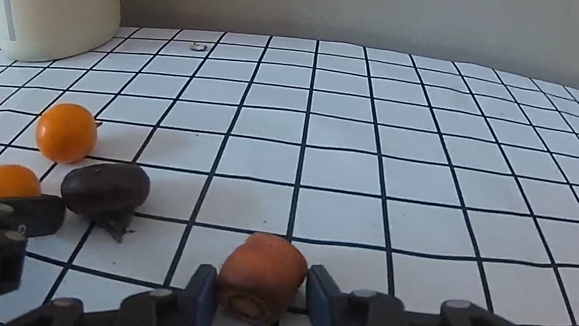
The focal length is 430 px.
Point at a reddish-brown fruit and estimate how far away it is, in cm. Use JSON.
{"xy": [261, 277], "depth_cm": 13.5}
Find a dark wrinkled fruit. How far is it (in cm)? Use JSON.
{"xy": [106, 193], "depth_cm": 18.6}
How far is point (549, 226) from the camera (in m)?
0.213
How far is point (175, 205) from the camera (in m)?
0.218
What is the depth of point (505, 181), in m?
0.248
